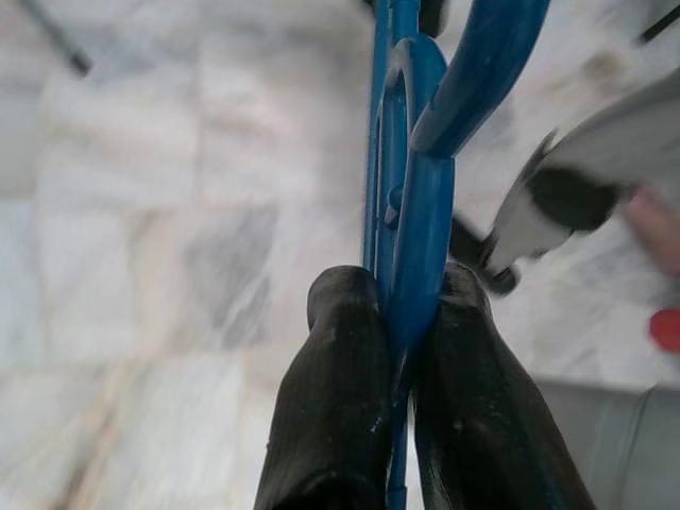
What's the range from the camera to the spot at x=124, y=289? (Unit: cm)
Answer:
70.3 centimetres
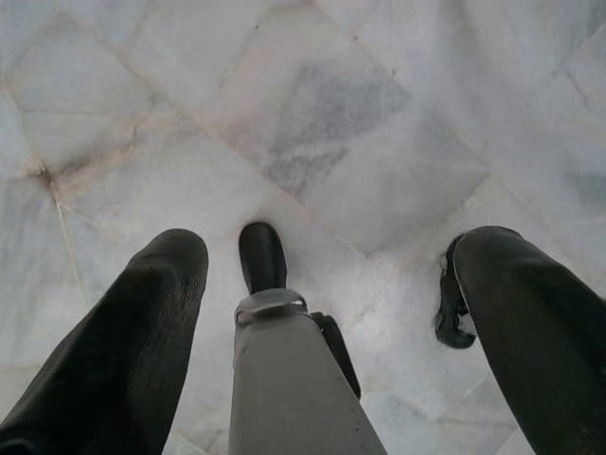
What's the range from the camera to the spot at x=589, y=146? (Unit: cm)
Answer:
63.1 centimetres
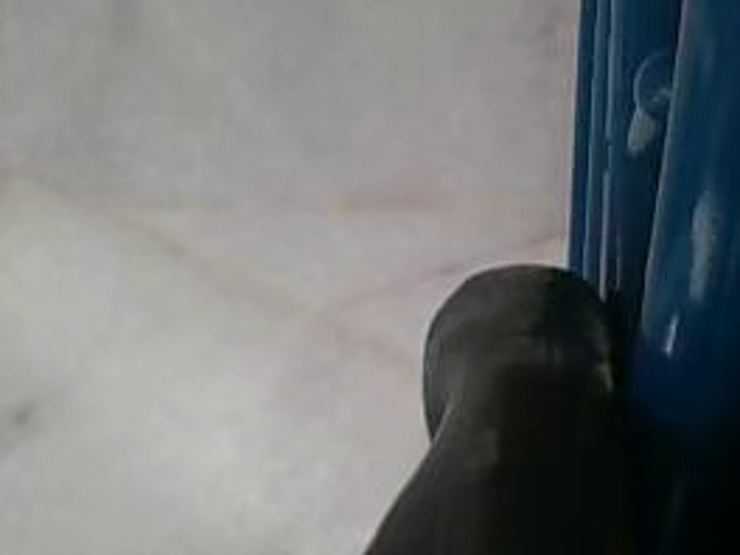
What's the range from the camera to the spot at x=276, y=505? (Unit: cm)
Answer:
65.9 centimetres
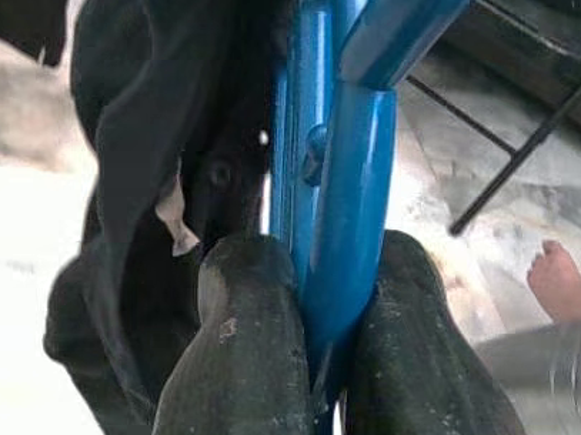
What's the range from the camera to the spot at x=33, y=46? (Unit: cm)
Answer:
100.5 centimetres
